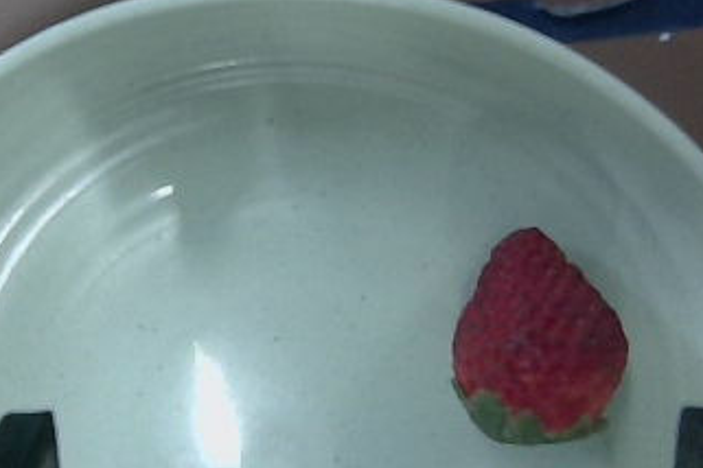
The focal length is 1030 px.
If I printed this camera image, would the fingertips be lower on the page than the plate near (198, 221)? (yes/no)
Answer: Yes
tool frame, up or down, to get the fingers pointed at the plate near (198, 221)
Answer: Up
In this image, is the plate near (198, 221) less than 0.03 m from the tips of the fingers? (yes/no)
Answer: No
